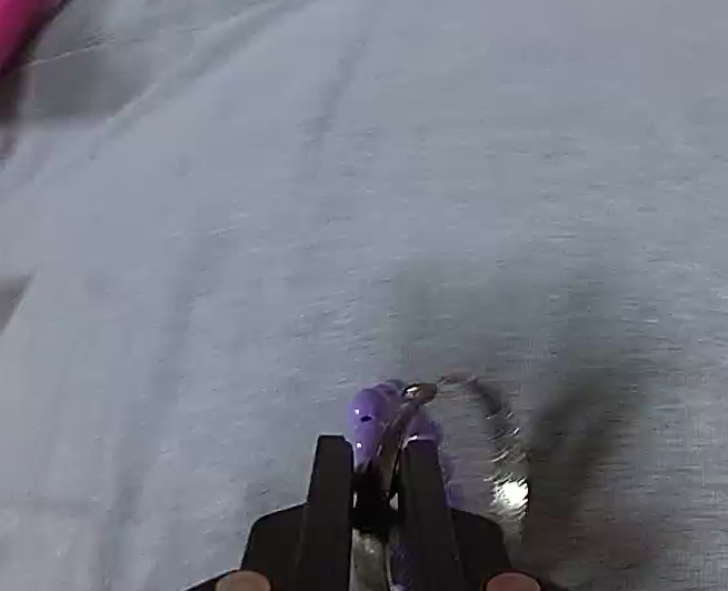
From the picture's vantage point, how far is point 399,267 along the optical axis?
9.96 inches

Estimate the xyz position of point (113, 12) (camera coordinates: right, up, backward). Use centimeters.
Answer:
(-22.1, 24.9, -53.9)

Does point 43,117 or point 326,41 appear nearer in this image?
point 326,41

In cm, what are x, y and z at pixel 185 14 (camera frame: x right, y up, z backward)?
(-15.0, 23.3, -52.4)

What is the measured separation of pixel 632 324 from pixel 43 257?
357 millimetres

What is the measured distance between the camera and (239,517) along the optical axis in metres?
0.217

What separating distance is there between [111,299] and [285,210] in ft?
0.345

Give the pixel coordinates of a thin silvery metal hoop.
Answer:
[495, 451]

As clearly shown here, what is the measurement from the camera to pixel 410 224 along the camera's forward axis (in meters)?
0.265

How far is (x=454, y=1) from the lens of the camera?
360 millimetres

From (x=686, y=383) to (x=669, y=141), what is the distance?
3.92 inches

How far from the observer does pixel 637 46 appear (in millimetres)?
270

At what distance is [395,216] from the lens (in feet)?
0.891

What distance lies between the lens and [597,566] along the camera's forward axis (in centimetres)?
16.0

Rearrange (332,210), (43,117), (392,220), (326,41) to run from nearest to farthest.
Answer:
(392,220) → (332,210) → (326,41) → (43,117)

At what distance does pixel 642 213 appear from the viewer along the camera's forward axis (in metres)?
0.218

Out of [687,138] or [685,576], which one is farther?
[687,138]

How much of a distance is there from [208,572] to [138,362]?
113 mm
